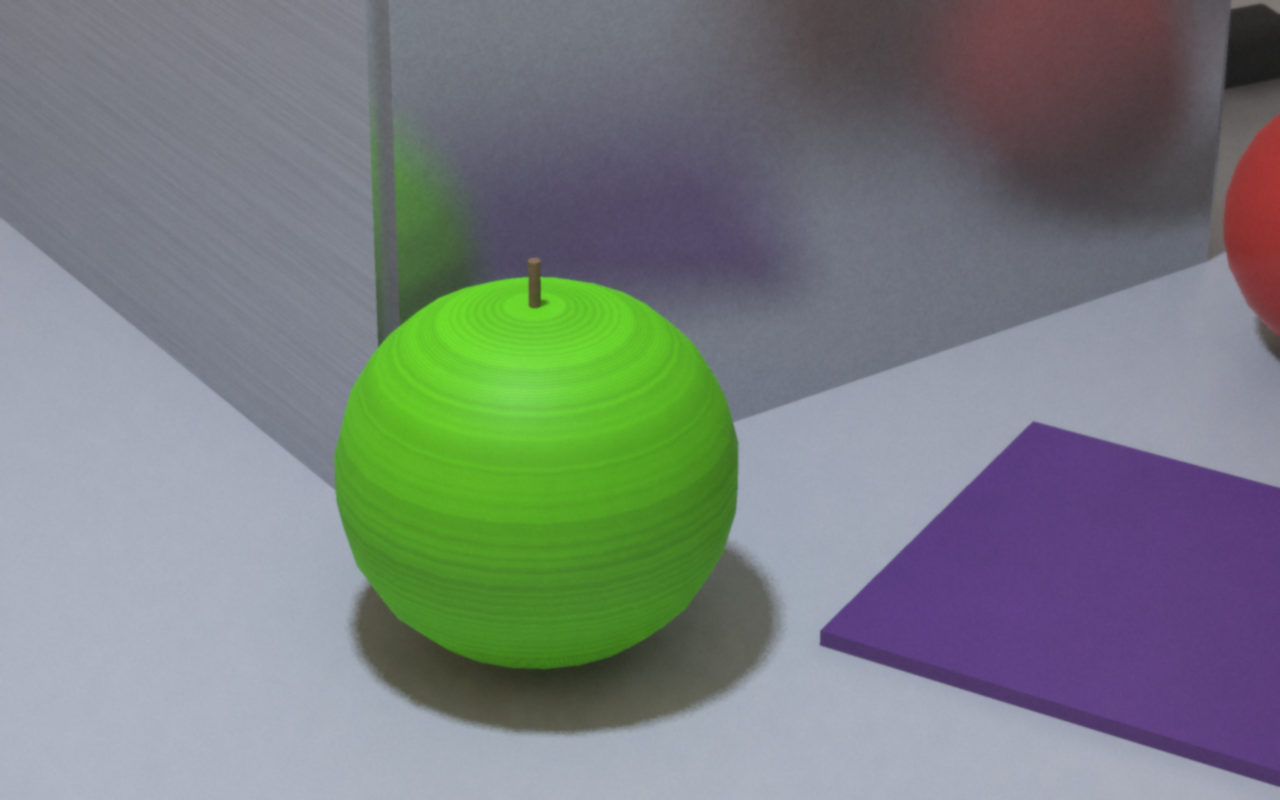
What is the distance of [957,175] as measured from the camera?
2.901 feet

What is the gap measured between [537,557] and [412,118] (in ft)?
0.344

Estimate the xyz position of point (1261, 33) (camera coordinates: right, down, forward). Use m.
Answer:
(0.171, -0.101, 1.035)

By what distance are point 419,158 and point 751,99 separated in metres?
0.087

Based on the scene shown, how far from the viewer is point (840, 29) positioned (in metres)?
0.844

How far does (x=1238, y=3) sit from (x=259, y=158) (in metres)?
0.374

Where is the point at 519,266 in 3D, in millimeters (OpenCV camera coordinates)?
(-26, -29, 818)

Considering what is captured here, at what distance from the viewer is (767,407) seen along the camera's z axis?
2.884 ft

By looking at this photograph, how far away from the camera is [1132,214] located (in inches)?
36.40

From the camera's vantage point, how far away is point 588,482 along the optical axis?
0.737 metres

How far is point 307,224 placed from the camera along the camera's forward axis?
821 millimetres

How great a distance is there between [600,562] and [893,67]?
0.172 metres

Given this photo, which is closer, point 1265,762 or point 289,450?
point 1265,762

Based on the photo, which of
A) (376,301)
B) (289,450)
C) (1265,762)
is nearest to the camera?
(1265,762)

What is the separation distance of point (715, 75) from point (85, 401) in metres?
0.173

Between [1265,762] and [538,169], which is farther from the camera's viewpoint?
[538,169]

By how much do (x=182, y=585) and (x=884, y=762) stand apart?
0.162 meters

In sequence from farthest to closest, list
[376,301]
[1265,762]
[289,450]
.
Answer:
[289,450] > [376,301] > [1265,762]

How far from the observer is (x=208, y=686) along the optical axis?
0.776 m

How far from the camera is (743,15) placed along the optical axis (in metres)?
0.826

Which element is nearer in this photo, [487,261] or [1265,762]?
[1265,762]

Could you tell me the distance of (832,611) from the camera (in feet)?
2.630

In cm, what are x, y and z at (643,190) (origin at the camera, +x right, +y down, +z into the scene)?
(0.1, -4.6, 83.0)
